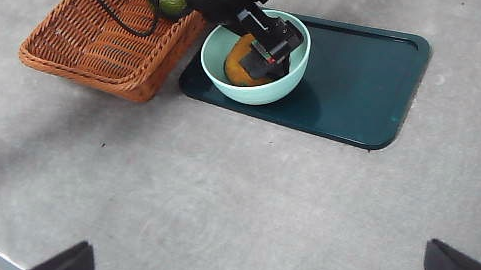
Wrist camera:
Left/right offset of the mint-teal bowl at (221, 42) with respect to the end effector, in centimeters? 4.2cm to the left.
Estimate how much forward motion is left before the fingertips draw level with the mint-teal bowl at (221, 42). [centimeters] Around 41.0cm.
